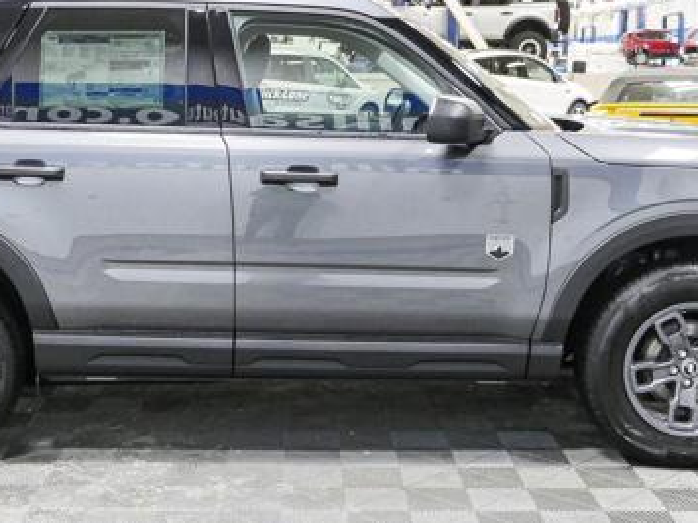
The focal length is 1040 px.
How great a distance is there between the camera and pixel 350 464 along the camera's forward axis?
3903 millimetres

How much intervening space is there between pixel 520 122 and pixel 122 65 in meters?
1.45

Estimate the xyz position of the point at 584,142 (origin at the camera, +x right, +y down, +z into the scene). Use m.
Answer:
(0.85, -0.43, 3.83)

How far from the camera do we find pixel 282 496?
3.59 metres

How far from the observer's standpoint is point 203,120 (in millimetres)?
3709

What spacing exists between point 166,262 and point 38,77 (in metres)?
0.82

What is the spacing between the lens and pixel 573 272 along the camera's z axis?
148 inches

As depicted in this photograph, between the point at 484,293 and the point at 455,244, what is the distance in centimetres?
21

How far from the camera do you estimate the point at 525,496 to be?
12.0ft

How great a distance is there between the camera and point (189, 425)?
429 centimetres

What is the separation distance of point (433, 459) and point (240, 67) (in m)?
1.63

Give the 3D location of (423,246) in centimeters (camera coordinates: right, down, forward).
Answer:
(26, -5, 372)

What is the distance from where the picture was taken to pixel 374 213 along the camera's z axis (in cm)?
369

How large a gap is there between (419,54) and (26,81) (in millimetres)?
1426

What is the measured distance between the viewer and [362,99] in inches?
148

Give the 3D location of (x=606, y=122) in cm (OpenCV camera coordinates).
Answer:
(104, -56, 430)

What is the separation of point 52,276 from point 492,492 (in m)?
1.73

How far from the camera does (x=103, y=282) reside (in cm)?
370
